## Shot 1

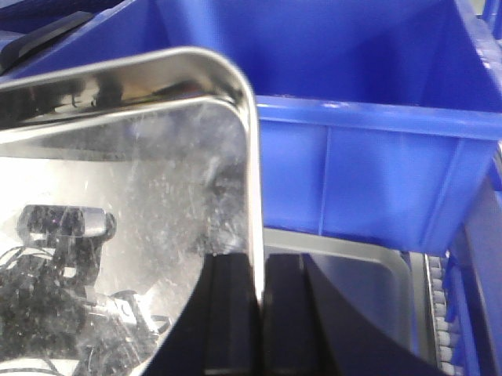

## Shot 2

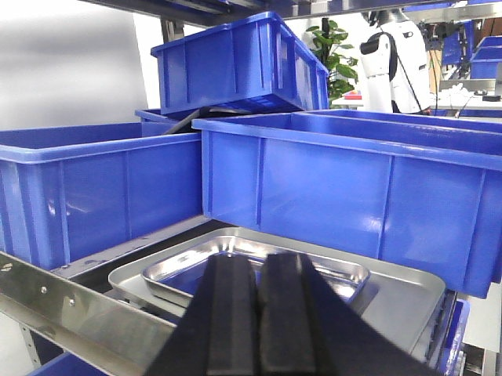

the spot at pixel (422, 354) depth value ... 14 inches.
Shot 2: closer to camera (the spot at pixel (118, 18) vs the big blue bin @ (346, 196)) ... The big blue bin @ (346, 196).
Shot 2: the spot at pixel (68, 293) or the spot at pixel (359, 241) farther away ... The spot at pixel (359, 241).
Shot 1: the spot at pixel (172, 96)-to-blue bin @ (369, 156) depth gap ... 6 inches.
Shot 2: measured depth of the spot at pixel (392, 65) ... 62 inches.
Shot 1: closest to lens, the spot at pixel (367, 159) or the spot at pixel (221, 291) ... The spot at pixel (221, 291).
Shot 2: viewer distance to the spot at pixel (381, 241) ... 21 inches.
